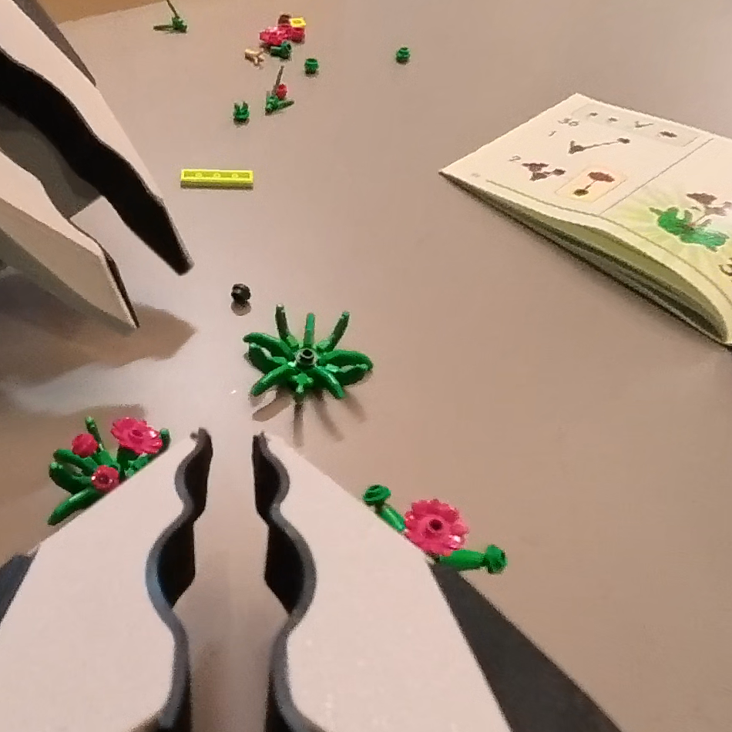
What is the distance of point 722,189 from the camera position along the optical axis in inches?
12.21

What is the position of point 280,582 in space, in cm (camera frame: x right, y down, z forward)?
(-1.5, 3.8, 10.3)

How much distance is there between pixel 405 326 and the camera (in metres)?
0.250

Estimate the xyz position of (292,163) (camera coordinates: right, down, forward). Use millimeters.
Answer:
(-37, -90, 308)

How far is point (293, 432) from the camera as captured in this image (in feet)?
0.683

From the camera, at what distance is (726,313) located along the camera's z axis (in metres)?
0.266

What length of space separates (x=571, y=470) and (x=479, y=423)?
32 mm

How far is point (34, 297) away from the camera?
0.750ft

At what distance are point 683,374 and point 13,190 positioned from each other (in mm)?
232

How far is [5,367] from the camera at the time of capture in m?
0.204

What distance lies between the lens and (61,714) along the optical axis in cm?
5.9

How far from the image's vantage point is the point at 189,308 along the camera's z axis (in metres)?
0.238

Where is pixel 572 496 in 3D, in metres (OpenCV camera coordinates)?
(0.063, 0.043, 0.210)

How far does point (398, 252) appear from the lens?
0.911 feet
